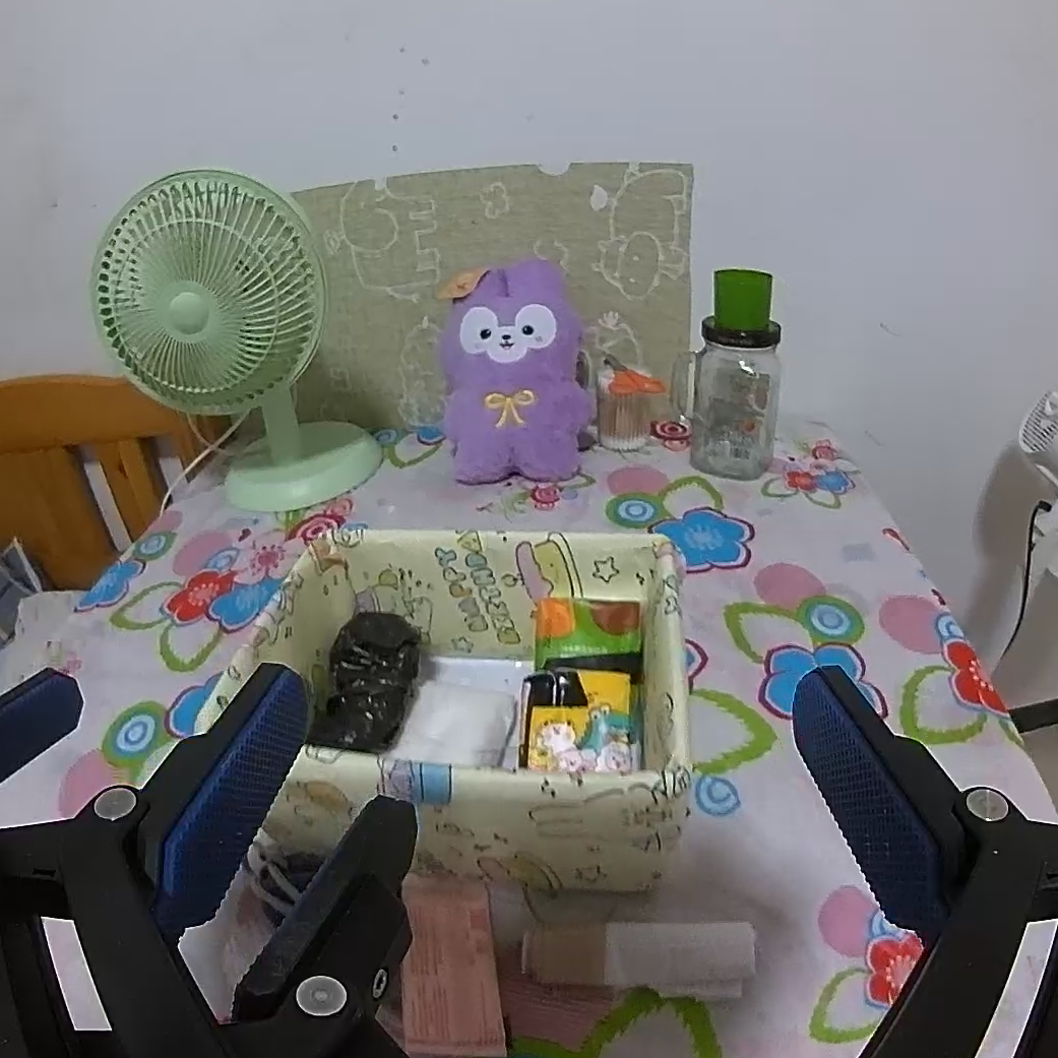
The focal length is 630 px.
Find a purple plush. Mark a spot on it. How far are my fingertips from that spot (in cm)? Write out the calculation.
Where the fingertips would meet: pixel (553, 669), depth ~ 12.9 cm
Purple plush: pixel (516, 403), depth ~ 55.5 cm
Forward = object depth - fingertip depth = 55.5 - 12.9 = 42.6 cm
Right of the fingertips ~ -3.0 cm
Down from the fingertips ~ -11.9 cm
Distance = sqrt(forward**2 + right**2 + down**2) = sqrt(42.6**2 + (-3.0)**2 + (-11.9)**2) = 44.3 cm
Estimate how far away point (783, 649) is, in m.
0.373
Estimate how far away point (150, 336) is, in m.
0.429
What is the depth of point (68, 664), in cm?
37.0
